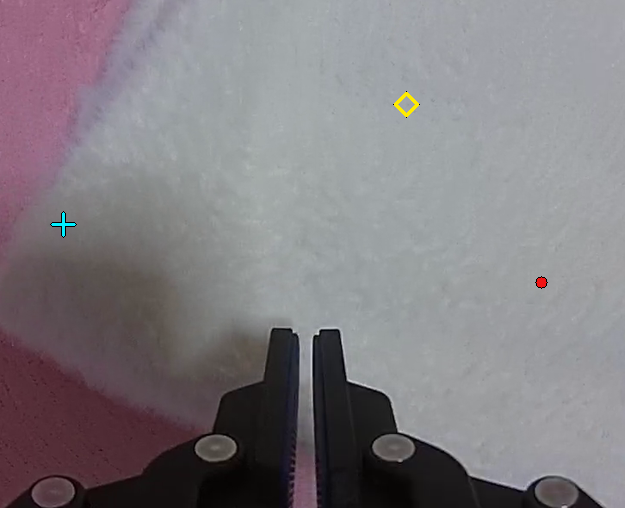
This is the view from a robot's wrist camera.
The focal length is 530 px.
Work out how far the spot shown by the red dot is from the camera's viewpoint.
163 mm
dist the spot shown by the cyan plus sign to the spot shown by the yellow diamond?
106 mm
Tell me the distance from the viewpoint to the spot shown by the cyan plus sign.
138 mm
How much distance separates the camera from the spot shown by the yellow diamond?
154 mm
